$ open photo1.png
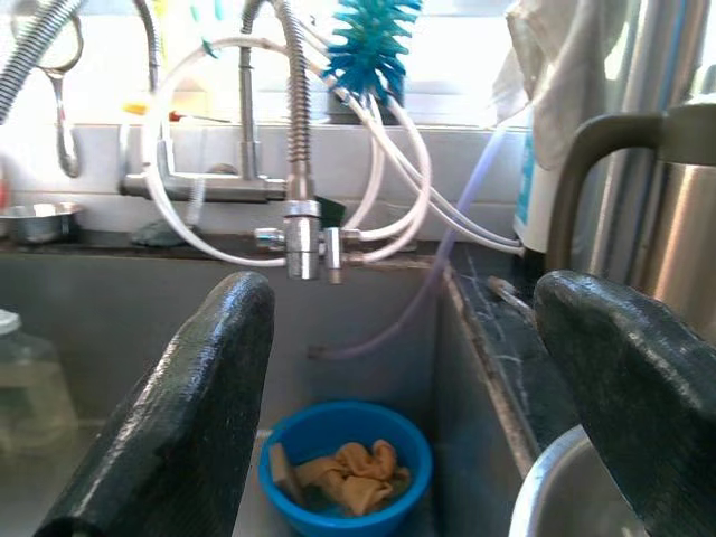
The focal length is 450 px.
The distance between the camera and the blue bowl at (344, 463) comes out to 0.462m.
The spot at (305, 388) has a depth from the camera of 0.503m.
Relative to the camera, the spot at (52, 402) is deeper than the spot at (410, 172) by 0.074m.
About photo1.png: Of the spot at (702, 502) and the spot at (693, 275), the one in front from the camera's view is the spot at (702, 502).
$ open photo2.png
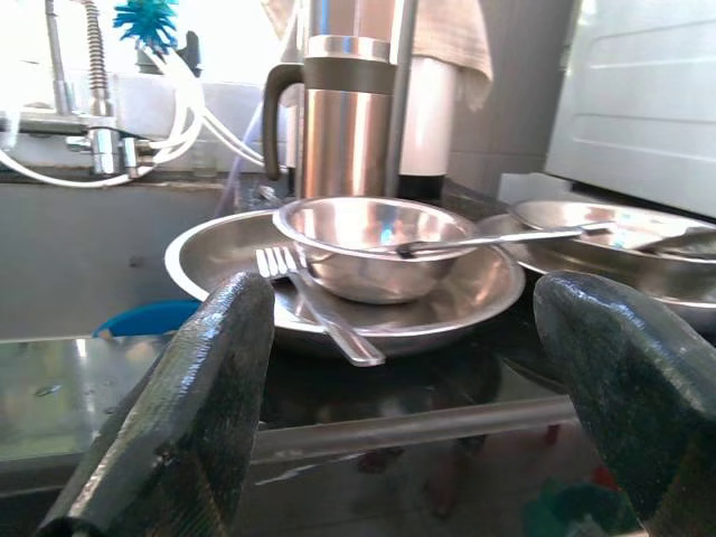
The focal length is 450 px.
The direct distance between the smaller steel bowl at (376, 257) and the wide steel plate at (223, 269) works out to 0.102m.
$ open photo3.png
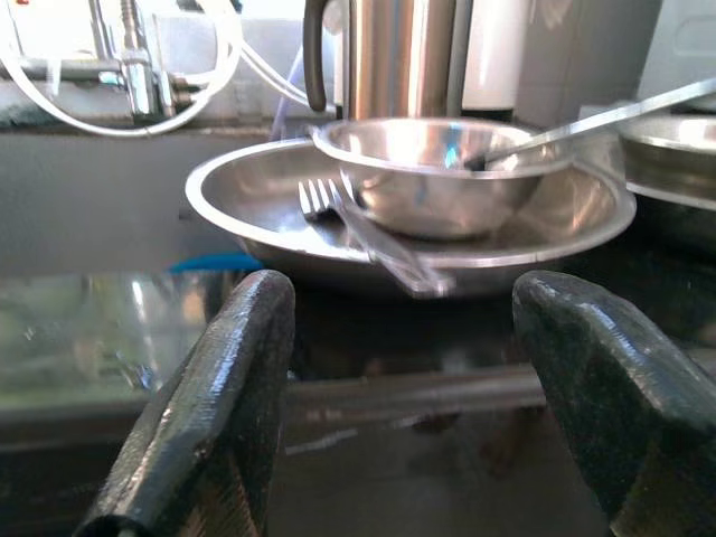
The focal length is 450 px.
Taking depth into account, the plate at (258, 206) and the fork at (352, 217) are 0.061m apart.
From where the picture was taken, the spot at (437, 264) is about 0.141m away.
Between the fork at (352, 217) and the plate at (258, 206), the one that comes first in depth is the fork.
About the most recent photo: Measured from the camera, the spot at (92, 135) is 0.531m away.
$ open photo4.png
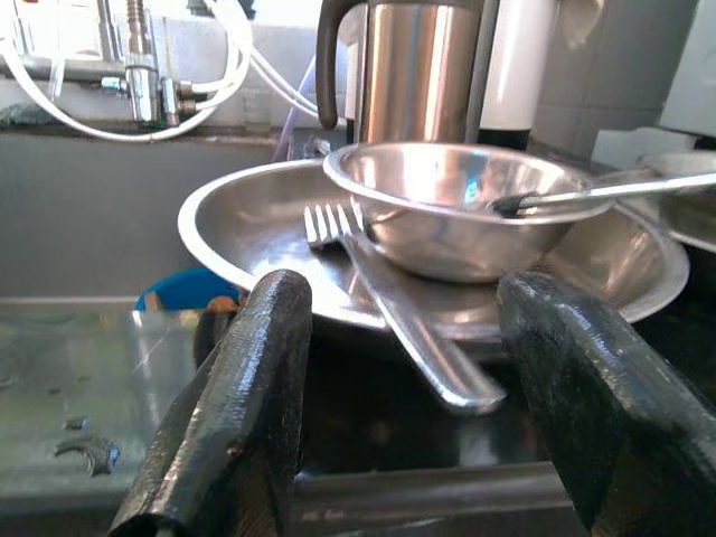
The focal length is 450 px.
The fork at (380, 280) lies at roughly 0.157m from the camera.
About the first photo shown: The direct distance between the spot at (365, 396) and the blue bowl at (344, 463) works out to 0.072m.
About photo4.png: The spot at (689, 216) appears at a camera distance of 0.203m.
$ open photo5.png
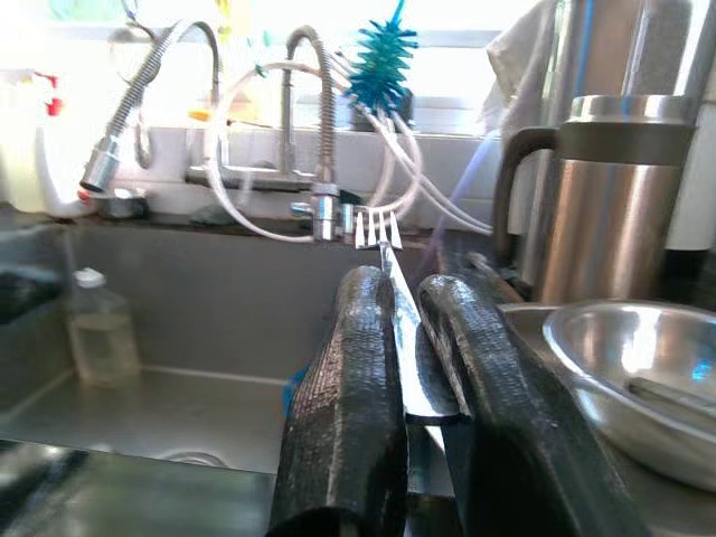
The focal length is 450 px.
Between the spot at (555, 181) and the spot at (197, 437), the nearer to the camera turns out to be the spot at (555, 181).
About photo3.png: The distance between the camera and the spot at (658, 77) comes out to 0.477m.
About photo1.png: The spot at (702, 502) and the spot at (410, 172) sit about 0.371m from each other.
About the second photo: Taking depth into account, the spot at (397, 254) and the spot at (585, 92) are 0.443m apart.
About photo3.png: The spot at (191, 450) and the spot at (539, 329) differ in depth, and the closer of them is the spot at (191, 450).
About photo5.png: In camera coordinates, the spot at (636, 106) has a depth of 0.270m.
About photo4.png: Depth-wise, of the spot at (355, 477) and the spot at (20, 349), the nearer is the spot at (355, 477).
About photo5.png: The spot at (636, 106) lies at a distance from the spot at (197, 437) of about 0.546m.
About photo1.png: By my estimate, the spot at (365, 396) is 0.497m from the camera.
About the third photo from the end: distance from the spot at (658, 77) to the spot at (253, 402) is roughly 0.572m
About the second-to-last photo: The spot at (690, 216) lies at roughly 0.203m from the camera.
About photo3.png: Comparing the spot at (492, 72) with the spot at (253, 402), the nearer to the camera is the spot at (253, 402).
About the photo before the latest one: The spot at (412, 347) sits 0.113m from the camera.
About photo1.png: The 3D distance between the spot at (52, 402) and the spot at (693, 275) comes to 0.577m.
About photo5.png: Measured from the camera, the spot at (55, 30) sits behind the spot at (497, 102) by 0.101m.
